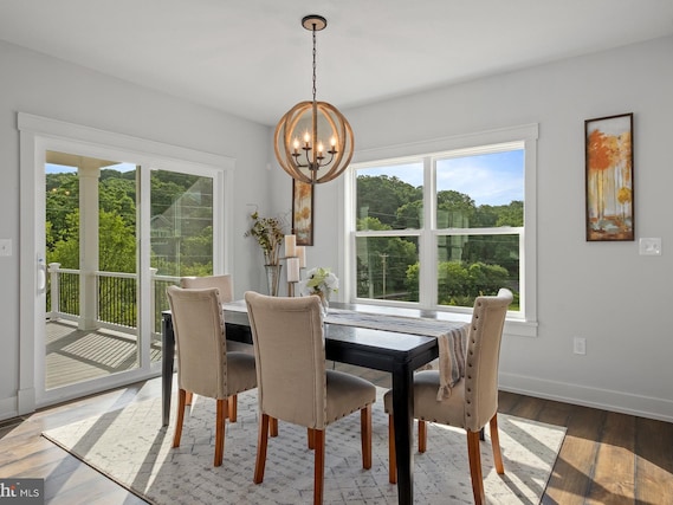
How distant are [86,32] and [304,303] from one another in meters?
2.47

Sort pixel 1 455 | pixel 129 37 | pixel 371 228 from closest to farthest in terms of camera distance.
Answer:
pixel 1 455, pixel 129 37, pixel 371 228

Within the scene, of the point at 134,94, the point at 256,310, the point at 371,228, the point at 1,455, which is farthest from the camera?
the point at 371,228

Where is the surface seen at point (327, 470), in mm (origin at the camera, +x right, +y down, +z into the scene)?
(-49, 1145, 2389)

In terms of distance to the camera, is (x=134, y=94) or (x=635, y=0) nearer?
(x=635, y=0)

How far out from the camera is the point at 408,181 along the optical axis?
4392 mm

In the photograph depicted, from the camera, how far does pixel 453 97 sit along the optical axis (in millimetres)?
3961

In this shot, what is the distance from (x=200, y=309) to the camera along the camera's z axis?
2484 millimetres

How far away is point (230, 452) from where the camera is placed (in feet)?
8.53

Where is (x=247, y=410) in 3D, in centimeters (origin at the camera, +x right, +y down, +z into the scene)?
(-63, 113, 325)

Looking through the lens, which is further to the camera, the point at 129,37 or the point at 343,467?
the point at 129,37

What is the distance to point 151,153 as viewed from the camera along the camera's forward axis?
160 inches

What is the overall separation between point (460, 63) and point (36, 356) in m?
3.85

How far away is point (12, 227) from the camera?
3.19m

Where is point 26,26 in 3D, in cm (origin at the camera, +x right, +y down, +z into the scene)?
(-198, -145, 293)

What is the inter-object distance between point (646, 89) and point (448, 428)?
8.77ft

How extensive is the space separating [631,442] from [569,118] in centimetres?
226

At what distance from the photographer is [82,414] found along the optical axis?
319 centimetres

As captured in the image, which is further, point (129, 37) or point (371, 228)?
point (371, 228)

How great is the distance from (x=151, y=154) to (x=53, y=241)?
43.8 inches

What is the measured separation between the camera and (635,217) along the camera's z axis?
3137 millimetres

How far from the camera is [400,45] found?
3172 millimetres

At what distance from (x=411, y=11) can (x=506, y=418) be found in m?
2.70
